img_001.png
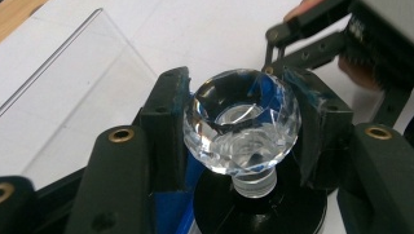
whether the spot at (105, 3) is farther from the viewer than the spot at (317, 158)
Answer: Yes
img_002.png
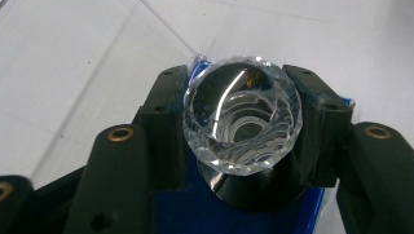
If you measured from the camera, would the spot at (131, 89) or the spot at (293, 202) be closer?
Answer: spot at (293, 202)
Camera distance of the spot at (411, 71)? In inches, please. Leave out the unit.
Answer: 5.7
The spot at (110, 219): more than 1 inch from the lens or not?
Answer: Yes
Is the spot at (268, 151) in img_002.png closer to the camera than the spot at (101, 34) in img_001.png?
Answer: Yes
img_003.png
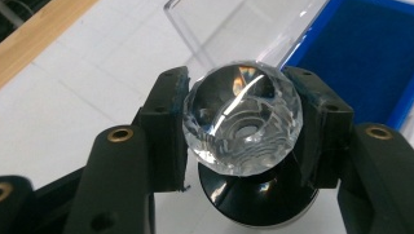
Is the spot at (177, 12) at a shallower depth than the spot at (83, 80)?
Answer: Yes
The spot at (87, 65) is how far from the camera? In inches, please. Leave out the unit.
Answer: 10.4
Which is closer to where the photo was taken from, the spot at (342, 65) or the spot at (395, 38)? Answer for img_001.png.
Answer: spot at (395, 38)
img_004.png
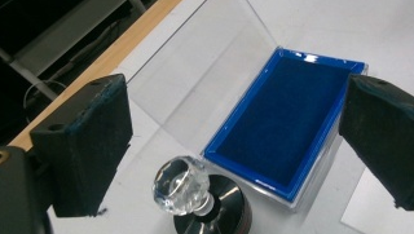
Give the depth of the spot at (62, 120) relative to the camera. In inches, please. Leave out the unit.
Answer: 2.9
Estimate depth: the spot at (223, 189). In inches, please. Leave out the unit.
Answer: 7.8
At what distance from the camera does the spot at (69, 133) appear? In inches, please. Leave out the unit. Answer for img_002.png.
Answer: 7.1
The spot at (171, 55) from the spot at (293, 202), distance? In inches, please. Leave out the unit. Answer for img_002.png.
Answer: 4.6
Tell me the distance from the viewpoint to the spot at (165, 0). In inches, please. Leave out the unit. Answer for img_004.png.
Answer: 20.1
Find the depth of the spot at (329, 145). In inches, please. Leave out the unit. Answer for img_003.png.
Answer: 3.2
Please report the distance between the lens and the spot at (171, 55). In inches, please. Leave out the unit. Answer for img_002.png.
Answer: 7.2
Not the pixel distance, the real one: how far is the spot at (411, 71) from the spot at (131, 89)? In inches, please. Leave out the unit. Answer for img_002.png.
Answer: 6.4
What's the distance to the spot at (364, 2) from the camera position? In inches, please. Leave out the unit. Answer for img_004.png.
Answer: 11.5
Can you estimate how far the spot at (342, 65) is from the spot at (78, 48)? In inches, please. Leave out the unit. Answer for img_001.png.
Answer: 7.4
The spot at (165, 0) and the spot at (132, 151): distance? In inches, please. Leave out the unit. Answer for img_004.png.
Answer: 13.1
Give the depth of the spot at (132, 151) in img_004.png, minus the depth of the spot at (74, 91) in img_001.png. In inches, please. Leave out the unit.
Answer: 3.0
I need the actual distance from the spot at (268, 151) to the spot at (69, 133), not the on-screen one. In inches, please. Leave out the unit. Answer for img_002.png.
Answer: 5.6
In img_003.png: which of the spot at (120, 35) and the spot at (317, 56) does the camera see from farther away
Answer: spot at (120, 35)
